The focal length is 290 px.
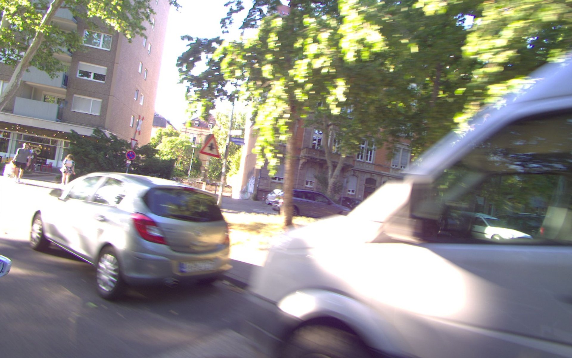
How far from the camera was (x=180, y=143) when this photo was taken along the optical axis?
70469mm

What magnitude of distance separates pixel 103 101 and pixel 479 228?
3020cm

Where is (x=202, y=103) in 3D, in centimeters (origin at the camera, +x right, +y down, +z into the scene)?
(-211, -201, 731)

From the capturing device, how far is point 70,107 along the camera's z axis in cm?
2497

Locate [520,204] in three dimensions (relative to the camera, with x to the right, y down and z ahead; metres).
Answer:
(1.12, 0.08, 1.42)

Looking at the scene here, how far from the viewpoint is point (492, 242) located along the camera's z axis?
4.81 feet

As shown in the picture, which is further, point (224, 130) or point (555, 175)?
point (224, 130)

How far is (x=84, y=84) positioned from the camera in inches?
991

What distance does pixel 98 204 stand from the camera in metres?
3.95

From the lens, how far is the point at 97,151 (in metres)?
19.6

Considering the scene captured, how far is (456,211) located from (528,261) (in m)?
1.77

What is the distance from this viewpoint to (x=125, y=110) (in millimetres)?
28652

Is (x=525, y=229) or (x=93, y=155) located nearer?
(x=525, y=229)

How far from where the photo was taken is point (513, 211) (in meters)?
1.42

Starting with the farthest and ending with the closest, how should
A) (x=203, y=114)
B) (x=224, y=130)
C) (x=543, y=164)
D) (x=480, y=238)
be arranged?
(x=224, y=130) > (x=203, y=114) > (x=543, y=164) > (x=480, y=238)

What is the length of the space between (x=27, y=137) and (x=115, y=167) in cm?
1809

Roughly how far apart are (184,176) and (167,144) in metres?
8.41

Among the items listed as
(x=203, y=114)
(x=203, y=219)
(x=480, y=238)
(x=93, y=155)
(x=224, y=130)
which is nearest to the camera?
(x=480, y=238)

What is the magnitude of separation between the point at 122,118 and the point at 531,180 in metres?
32.2

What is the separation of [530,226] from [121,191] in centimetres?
413

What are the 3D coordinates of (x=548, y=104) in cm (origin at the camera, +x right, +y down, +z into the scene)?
(129, -39, 145)

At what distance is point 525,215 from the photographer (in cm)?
138

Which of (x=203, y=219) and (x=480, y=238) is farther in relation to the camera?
(x=203, y=219)
